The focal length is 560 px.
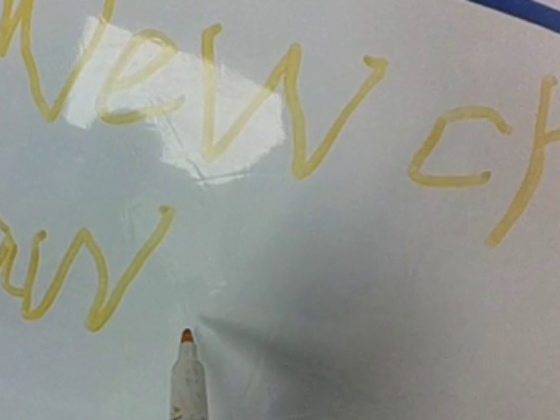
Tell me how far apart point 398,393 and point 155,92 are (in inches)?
4.13

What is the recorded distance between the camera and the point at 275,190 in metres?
0.139

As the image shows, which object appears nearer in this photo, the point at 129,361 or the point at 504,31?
the point at 504,31

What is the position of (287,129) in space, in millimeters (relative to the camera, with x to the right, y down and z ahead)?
(2, -20, 135)

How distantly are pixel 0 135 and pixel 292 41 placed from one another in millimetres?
83

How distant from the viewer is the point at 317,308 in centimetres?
14.5

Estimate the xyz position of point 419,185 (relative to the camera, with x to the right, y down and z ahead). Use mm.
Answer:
(35, -6, 136)

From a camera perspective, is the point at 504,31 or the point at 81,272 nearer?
the point at 504,31

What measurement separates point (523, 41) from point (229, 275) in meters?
0.097

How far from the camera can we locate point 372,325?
5.73 inches

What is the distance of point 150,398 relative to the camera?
156 millimetres

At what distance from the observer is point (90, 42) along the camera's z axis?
0.132 m

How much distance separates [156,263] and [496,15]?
108mm

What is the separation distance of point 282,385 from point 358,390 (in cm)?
2.2

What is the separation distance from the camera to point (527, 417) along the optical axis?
5.87 inches

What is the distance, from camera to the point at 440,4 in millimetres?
125

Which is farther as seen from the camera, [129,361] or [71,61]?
[129,361]

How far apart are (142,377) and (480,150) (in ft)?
0.370

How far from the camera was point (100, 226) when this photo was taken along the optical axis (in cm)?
14.4

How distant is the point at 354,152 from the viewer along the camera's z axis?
0.443 feet

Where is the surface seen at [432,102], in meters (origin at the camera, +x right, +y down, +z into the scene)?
(0.037, -0.026, 0.131)
